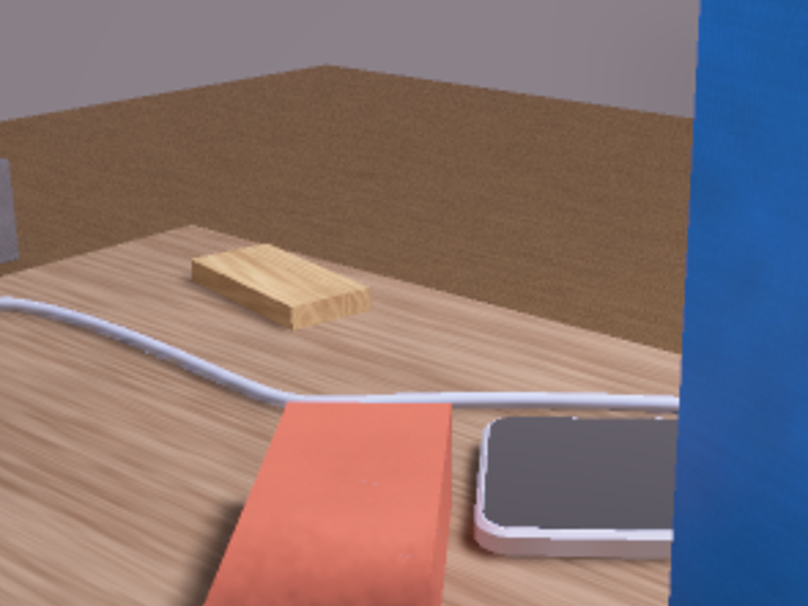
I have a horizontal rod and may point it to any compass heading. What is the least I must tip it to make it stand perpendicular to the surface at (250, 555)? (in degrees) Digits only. 90
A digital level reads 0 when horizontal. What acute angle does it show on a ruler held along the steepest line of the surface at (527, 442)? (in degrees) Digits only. 0
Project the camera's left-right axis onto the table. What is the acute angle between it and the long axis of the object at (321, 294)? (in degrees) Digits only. 53
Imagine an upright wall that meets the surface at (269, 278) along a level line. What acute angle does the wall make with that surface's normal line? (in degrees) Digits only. 1
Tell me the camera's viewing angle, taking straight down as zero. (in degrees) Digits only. 71
